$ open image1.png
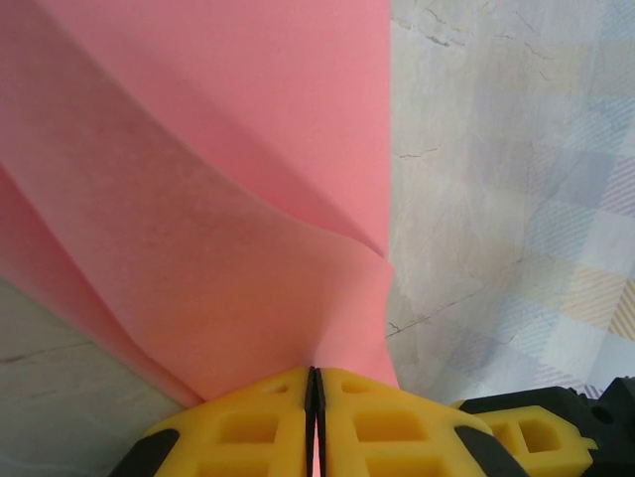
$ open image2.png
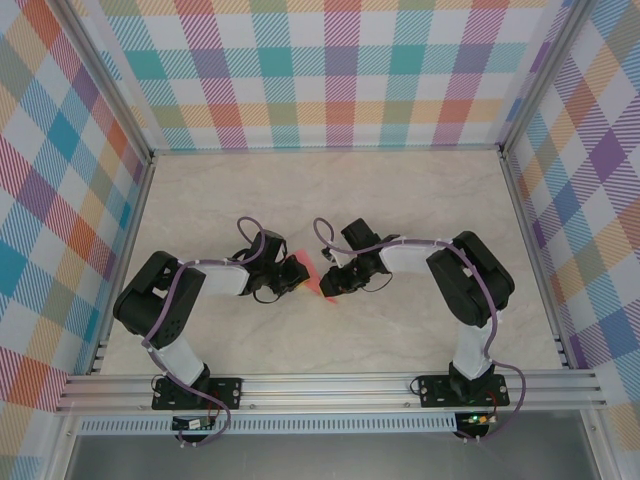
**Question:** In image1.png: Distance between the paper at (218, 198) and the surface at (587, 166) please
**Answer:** roughly 23.1 centimeters

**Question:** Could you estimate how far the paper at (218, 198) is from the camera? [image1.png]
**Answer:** Roughly 6.5 centimeters from the viewpoint.

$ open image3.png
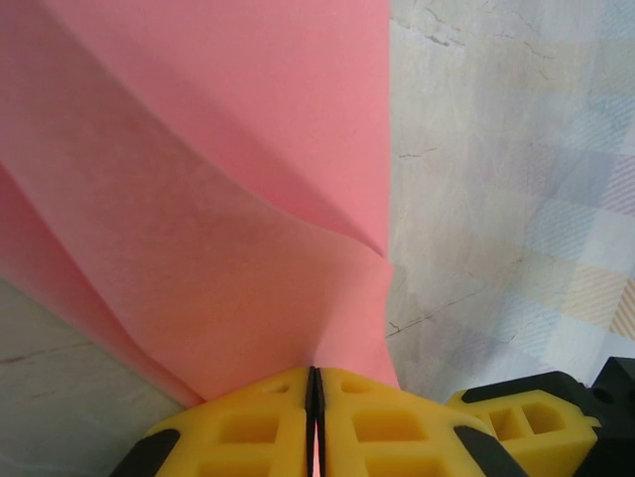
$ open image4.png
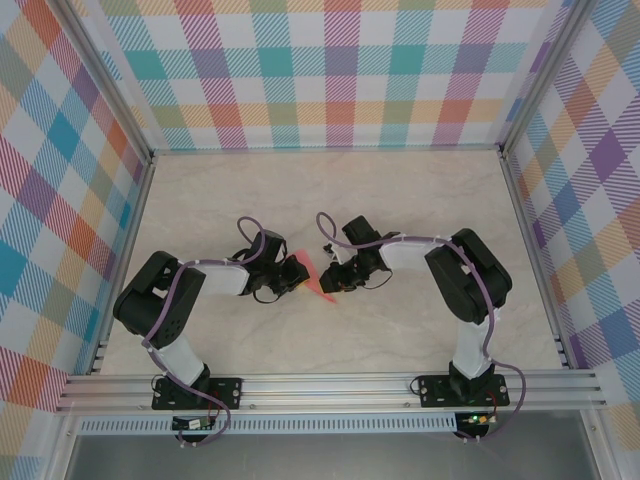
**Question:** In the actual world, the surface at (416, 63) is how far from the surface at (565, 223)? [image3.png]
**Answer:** Close to 17.8 centimeters.

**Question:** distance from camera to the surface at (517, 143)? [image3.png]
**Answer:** Depth: 14.0 centimeters.

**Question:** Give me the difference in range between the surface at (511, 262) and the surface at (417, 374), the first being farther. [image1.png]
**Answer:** By about 3.5 centimeters.

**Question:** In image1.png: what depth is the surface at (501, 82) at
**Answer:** Its depth is about 11.9 centimeters.

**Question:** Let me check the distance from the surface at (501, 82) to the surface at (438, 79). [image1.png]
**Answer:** About 3.7 centimeters apart.

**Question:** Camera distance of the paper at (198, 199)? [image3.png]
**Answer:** Somewhere near 6.3 centimeters.

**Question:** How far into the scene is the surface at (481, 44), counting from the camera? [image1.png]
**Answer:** Close to 10.5 centimeters.

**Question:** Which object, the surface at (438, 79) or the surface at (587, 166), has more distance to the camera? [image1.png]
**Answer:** The surface at (587, 166) is more distant.

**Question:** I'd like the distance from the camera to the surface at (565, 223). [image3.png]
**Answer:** I'd estimate 21.8 centimeters.

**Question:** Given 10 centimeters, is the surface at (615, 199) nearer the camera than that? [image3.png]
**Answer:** no

